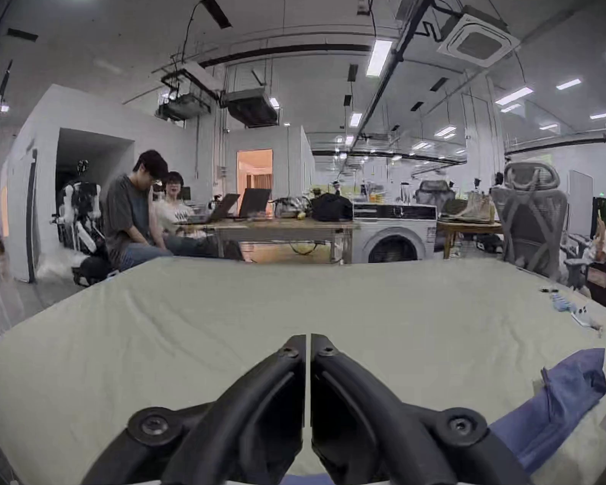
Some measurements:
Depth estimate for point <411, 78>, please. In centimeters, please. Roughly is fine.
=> 530 centimeters
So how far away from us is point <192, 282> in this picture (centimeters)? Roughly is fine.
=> 72 centimeters
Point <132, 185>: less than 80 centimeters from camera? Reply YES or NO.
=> NO
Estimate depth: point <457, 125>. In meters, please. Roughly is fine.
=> 5.49 meters
